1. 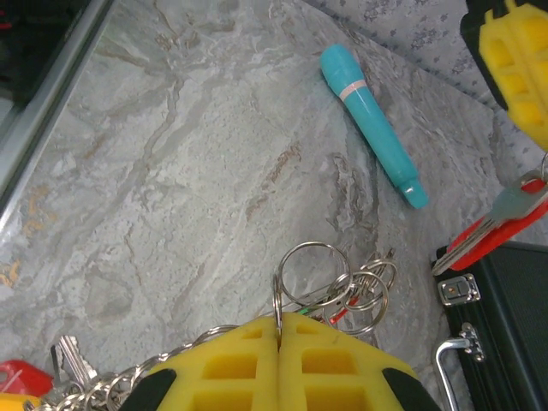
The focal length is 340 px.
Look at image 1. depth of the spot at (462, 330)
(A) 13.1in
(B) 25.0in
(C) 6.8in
A
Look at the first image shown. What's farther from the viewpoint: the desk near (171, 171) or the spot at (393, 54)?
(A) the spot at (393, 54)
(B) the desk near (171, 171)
A
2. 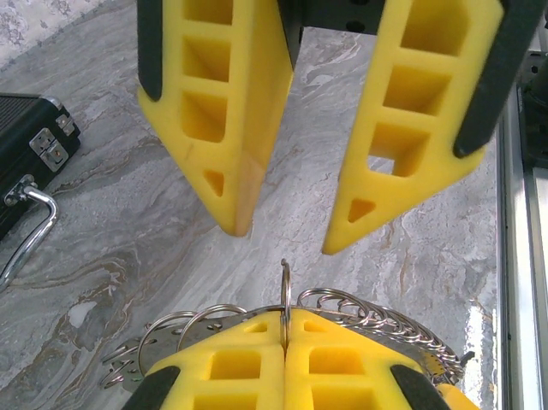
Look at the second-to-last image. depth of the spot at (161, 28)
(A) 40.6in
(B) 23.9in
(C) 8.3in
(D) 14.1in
D
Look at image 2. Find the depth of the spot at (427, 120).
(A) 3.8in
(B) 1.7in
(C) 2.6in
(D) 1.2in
C
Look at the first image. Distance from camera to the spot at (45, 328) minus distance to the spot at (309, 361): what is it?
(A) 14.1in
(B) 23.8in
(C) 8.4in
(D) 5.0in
D
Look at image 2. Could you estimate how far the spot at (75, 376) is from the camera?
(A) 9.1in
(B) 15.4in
A
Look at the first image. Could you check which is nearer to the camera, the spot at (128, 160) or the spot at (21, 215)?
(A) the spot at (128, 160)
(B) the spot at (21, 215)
B
